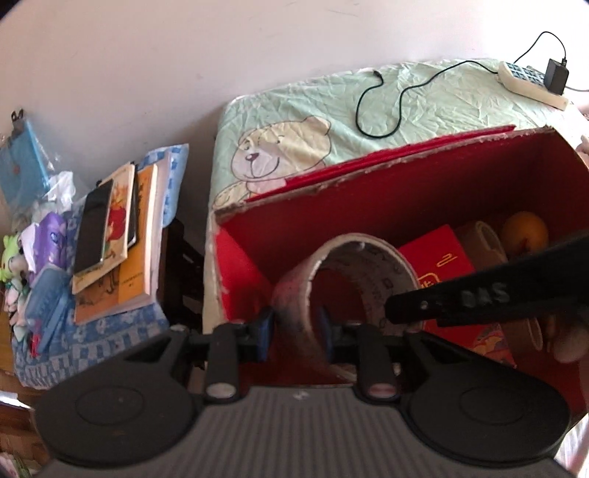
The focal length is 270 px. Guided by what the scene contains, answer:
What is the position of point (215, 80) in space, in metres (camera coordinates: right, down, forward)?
(-0.167, -0.310, 0.433)

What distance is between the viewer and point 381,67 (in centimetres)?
44.4

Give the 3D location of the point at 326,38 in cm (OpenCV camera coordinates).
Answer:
(4.2, -37.4, 39.5)

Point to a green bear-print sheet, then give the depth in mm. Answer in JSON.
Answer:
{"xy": [331, 121], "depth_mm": 380}

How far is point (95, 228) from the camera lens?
1.117 ft

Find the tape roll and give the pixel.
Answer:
(353, 286)

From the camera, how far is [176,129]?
50.6 centimetres

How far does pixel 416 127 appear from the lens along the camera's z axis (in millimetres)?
349

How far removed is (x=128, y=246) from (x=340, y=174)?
1.058ft

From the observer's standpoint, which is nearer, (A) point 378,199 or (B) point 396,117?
(A) point 378,199

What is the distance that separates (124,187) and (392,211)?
16.22 inches

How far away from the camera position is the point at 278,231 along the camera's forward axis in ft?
0.625

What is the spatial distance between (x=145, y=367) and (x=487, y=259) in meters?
0.247

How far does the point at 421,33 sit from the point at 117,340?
0.737m

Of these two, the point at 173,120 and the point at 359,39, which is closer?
the point at 359,39

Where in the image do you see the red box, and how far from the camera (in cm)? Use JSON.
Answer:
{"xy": [423, 191], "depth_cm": 18.9}

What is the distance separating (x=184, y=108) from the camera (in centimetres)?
46.9

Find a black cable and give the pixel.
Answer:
(401, 109)

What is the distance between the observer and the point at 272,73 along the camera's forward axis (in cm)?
44.5

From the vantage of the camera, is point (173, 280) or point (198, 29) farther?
point (173, 280)

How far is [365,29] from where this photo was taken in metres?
0.382
